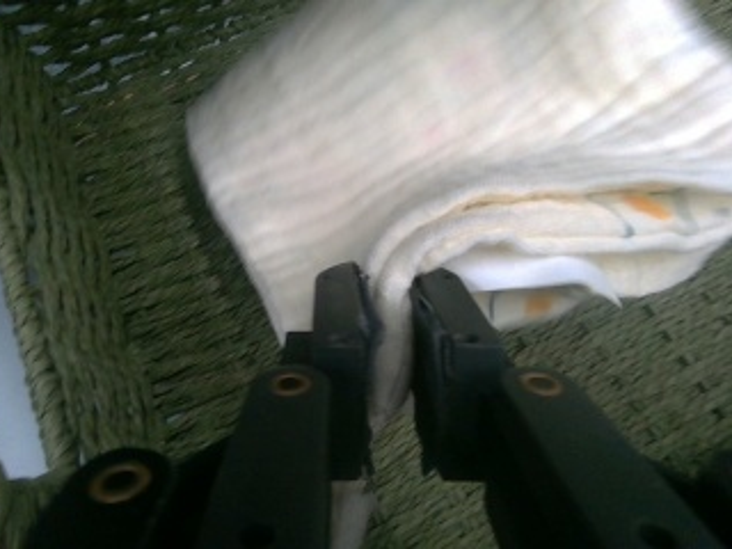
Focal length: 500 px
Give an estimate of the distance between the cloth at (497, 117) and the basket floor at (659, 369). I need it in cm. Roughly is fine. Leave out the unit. 12
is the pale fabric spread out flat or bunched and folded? bunched and folded
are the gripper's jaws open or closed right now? closed on some fabric
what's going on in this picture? a black gripper is pinching a fold of whitish fabric with some orange and grey print, over a dark green woven surface that looks like a basket.
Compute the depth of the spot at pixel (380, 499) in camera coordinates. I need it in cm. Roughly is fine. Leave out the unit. 17
